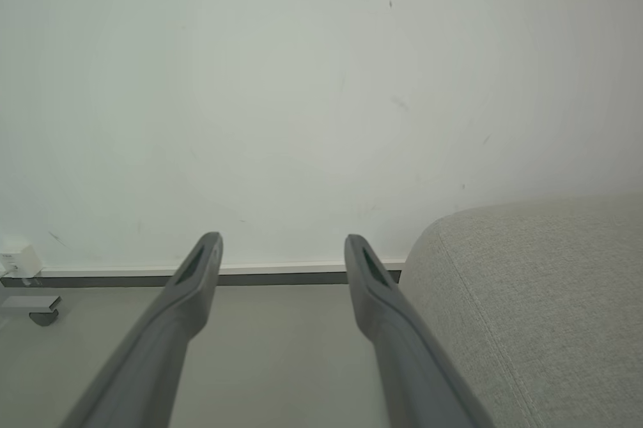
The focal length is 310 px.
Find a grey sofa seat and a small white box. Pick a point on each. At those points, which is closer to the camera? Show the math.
Grey sofa seat: at (548, 285), depth ~ 27.3 cm
Small white box: at (20, 259), depth ~ 86.1 cm
Comparison: 27.3 < 86.1
Closer to the camera: grey sofa seat
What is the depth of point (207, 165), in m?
0.69
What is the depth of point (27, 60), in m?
0.62
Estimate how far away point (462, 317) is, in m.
0.30
